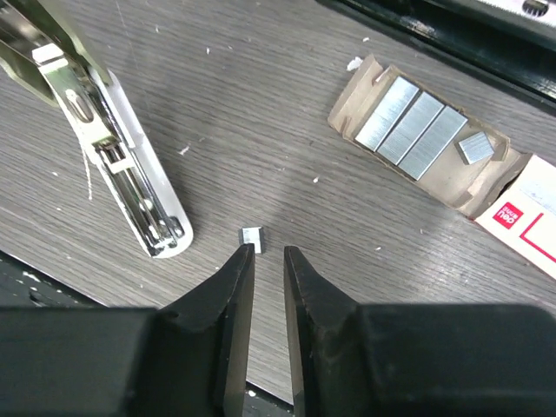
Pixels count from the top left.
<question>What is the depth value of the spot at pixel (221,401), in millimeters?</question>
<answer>~73 millimeters</answer>
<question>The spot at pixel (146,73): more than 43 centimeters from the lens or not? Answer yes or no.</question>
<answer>No</answer>
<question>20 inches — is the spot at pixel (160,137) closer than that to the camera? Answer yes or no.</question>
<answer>Yes</answer>
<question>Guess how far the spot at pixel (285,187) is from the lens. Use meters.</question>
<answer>~0.189 meters</answer>
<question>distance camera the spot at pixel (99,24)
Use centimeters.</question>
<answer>~20.4 centimeters</answer>
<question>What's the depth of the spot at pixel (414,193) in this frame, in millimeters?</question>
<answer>~175 millimeters</answer>
